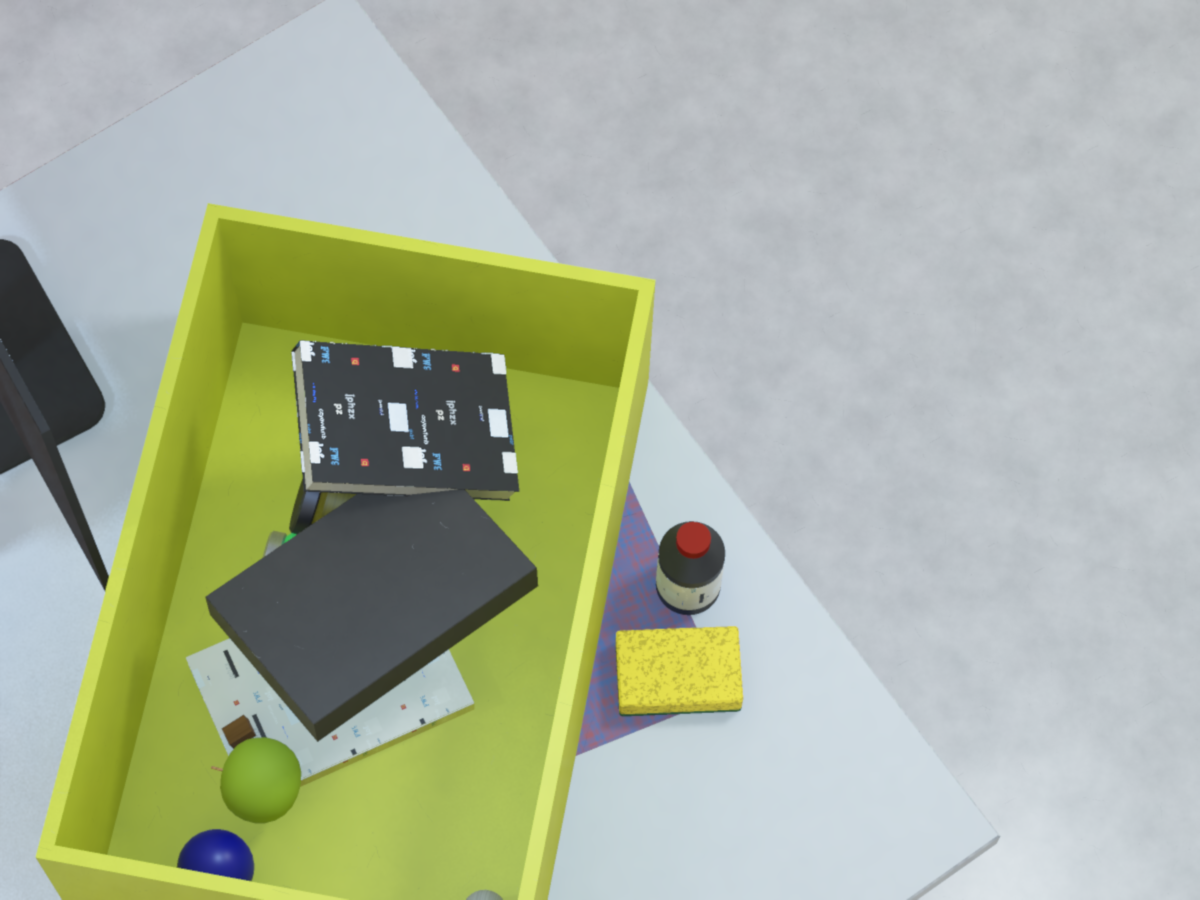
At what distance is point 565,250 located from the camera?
363.5 centimetres

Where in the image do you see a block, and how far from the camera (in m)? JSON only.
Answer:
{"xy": [238, 731], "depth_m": 2.635}

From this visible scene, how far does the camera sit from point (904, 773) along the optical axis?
266.8cm

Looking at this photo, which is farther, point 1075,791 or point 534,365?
point 1075,791

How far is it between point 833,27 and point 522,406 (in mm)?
1141

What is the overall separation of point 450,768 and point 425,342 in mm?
406

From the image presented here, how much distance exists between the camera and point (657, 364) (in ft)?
11.74

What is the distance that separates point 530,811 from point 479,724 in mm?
93

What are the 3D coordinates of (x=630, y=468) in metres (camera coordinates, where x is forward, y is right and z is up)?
(2.752, 0.028, -0.017)

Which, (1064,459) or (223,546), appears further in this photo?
(1064,459)

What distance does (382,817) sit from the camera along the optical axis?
264.3 centimetres

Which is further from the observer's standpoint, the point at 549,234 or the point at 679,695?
the point at 549,234

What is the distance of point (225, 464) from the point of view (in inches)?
109.05

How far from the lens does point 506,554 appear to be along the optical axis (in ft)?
8.37

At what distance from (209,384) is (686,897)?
0.63m

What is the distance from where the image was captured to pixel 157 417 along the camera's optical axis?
8.371ft

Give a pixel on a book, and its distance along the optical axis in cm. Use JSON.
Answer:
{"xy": [403, 421], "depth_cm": 258.4}

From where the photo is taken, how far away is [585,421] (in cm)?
279.1

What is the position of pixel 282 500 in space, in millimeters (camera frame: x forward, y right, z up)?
(2757, -293, -47)
